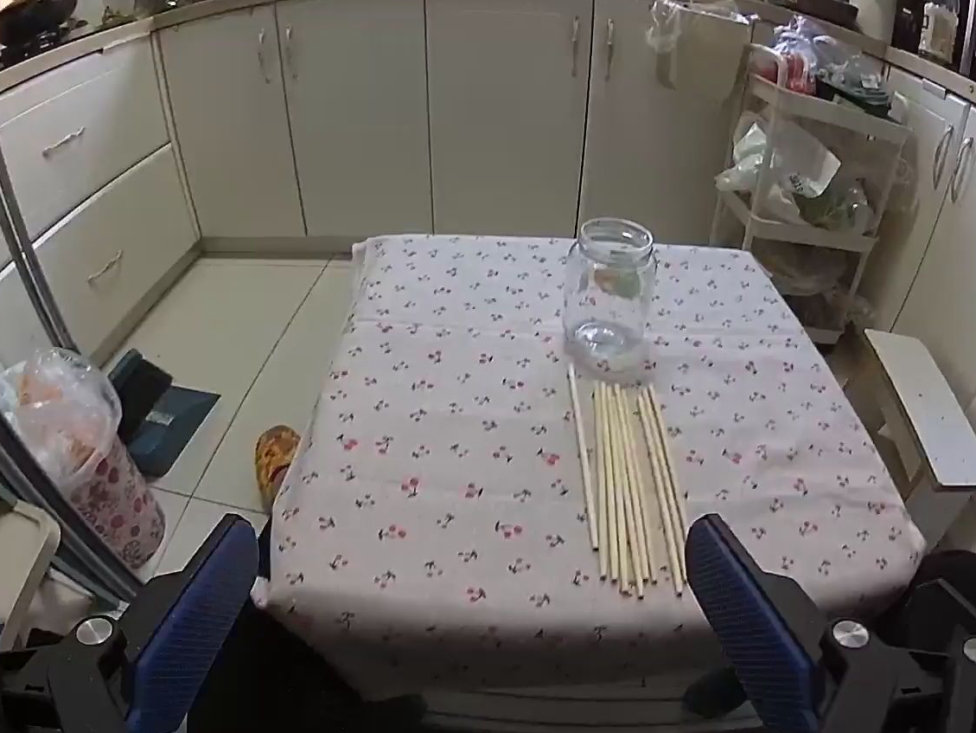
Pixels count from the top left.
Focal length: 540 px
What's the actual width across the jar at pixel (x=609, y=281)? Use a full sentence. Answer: The physical width of the jar at pixel (x=609, y=281) comes out to 8.1 centimeters.
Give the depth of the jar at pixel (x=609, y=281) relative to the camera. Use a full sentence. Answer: Looking through the camera, the jar at pixel (x=609, y=281) is about 45.2 centimeters away.
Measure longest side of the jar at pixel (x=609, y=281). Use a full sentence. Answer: The length of the jar at pixel (x=609, y=281) is about 14.8 centimeters.
